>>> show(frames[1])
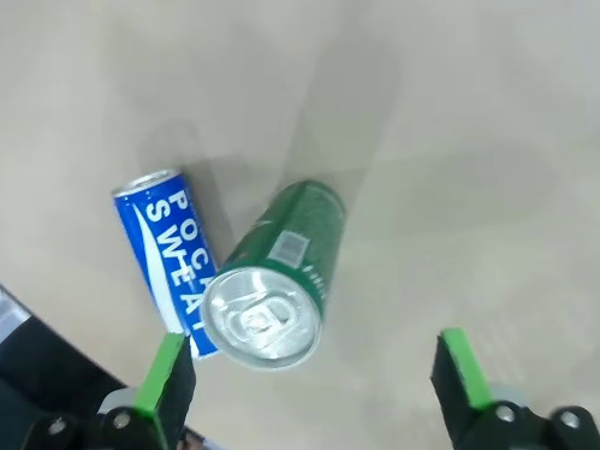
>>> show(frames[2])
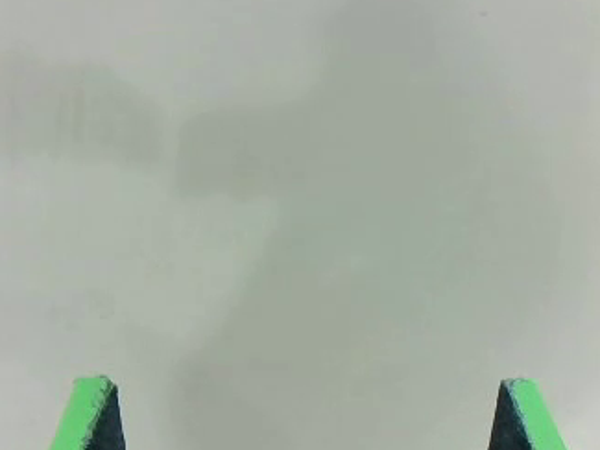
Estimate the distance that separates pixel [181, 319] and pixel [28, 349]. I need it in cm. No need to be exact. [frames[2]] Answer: Approximately 7 cm.
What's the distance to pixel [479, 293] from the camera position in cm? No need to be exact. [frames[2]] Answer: 29 cm, roughly.
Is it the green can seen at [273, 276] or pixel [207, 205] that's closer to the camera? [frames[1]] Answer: It looks like the green can seen at [273, 276] is nearer.
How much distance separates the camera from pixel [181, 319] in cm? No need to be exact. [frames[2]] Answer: Pixel [181, 319] sits about 27 cm away.
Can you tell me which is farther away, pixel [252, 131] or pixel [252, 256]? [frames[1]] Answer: Pixel [252, 131] is the more distant one.
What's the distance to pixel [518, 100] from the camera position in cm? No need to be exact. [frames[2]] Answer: Somewhere near 28 cm.
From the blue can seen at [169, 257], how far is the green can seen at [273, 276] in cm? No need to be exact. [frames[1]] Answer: ~13 cm
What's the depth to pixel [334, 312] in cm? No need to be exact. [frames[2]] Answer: 28 cm.
